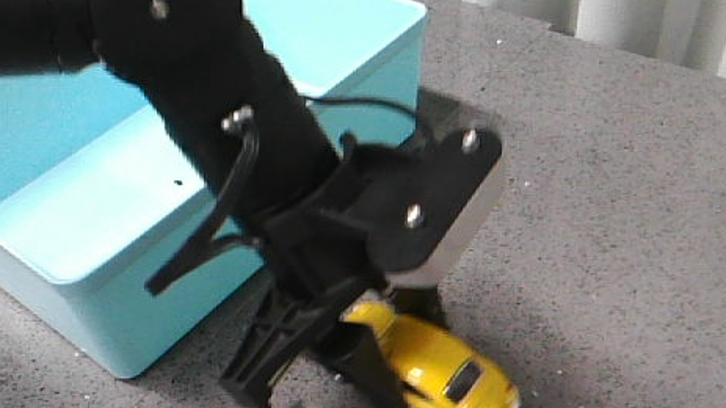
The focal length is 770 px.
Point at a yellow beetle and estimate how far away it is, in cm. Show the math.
Location: (461, 399)
Endpoints: (403, 394), (458, 338)
Size in the image = √((458 - 403)² + (394 - 338)²) = 78 px
True size ≈ 3.9 cm
Depth = focal length · true size / size in the image = 770 · 3.9 / 78 = 38.5 cm
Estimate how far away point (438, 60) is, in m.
0.673
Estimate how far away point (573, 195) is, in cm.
53.5
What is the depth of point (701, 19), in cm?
62.2
